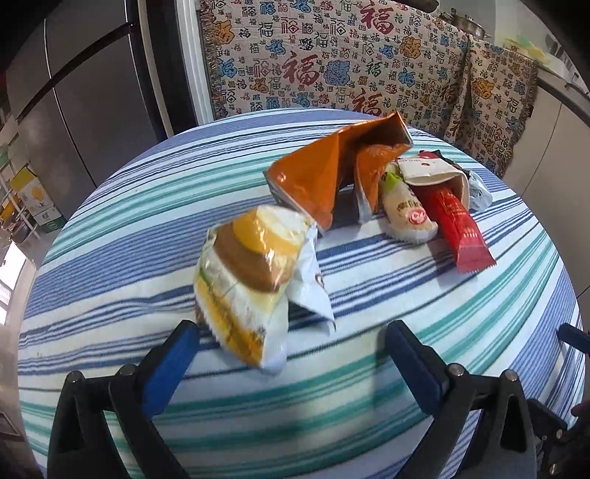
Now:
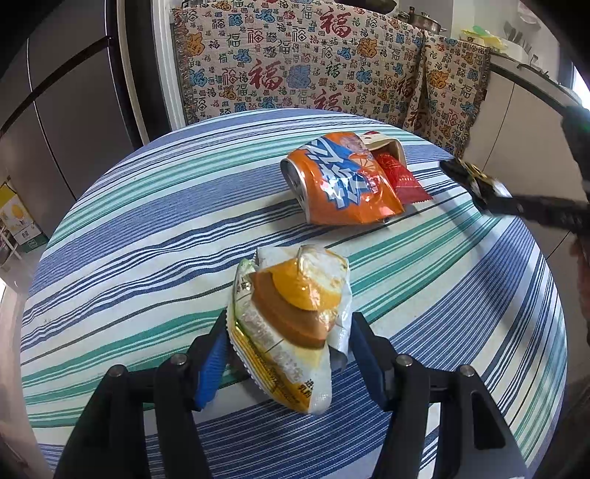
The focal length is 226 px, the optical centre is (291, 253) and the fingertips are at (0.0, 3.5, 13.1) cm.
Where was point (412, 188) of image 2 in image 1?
[476, 248]
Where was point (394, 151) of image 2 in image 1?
[455, 187]
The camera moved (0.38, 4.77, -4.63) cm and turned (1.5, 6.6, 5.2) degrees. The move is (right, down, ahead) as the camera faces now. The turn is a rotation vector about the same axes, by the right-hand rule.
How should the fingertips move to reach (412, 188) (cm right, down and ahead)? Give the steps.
Same point in image 1: (476, 248)
Lens distortion: too large to triangulate
Depth by eye ~ 17.9 cm
Right of the camera ~ 11.1 cm
Down from the camera ~ -6.0 cm
From the fingertips = (right, down, depth) - fingertips = (11.1, -6.0, 17.9) - (0.0, 3.5, 13.1) = (11.1, -9.5, 4.8) cm
Between the fingers? no
